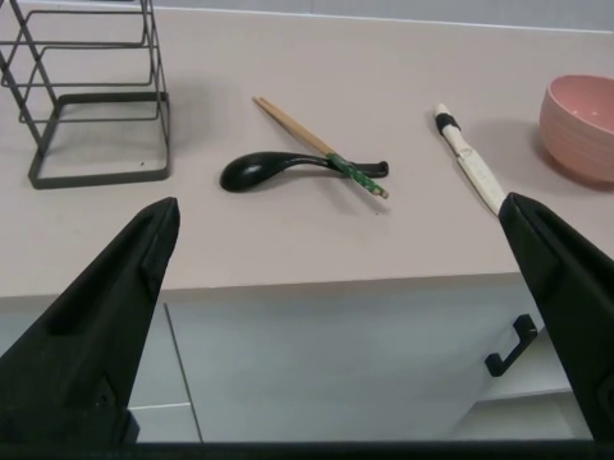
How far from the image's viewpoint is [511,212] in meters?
0.121

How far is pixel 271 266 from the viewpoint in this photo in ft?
1.053

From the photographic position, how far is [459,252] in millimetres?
349

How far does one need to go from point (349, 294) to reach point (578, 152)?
0.285 m

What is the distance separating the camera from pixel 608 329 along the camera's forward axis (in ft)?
0.266

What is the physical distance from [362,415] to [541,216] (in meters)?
0.513

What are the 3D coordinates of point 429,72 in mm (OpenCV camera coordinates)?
(183, -237, 627)

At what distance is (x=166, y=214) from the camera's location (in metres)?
0.118

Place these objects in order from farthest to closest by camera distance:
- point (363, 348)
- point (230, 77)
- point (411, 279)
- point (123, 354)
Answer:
point (230, 77)
point (363, 348)
point (411, 279)
point (123, 354)

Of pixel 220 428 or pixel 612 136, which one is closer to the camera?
pixel 612 136

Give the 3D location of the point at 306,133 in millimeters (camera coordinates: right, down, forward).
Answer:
(-1, -101, 438)

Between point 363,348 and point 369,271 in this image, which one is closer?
point 369,271

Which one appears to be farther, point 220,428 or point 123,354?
point 220,428

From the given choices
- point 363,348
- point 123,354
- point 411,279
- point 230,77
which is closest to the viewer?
point 123,354

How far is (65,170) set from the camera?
0.387 metres

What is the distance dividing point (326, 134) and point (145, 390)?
1.089 feet

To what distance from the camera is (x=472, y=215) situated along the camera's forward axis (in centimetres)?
38.6

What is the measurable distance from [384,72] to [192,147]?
329 millimetres

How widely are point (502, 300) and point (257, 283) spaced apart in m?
0.234

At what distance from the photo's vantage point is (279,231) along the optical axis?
0.349 metres

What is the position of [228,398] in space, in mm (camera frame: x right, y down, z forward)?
(-87, 186, 461)

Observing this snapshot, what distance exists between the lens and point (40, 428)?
6.3 centimetres

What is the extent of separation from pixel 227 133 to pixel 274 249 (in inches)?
7.08
